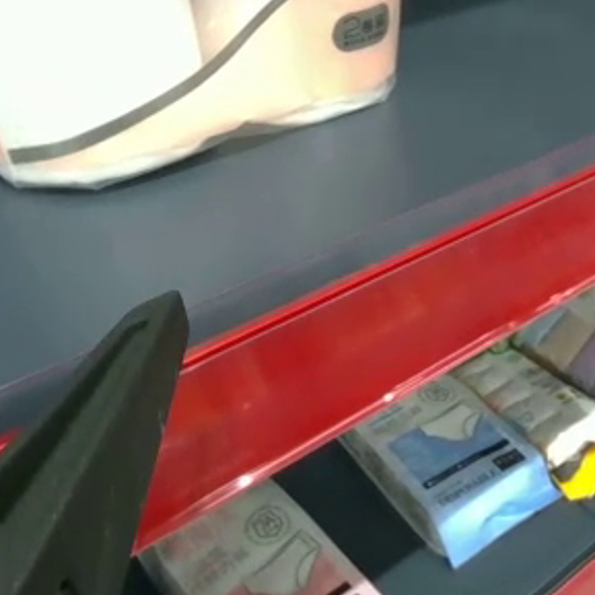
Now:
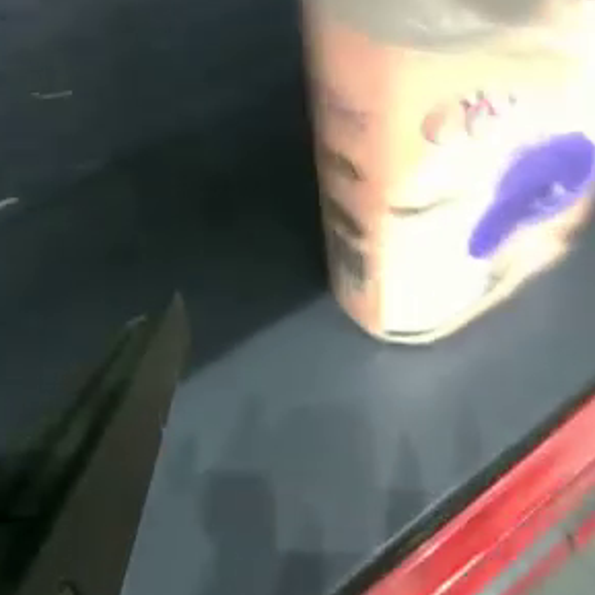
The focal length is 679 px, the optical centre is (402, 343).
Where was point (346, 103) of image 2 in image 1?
out of view
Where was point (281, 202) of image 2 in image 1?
out of view
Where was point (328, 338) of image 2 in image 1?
out of view
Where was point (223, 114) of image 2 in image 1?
out of view
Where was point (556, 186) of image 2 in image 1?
out of view
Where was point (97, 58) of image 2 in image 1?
out of view
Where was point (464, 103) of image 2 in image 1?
out of view
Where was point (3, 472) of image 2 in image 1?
on the gripper
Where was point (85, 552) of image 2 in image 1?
on the gripper
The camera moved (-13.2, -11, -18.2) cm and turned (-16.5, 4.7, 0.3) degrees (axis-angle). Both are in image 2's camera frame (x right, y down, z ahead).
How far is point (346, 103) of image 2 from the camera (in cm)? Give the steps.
Match in image 1: out of view, so can't triangulate
Depth ≈ 24.2 cm
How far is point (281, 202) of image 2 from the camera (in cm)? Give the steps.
Match in image 1: out of view, so can't triangulate
Depth ≈ 42.3 cm
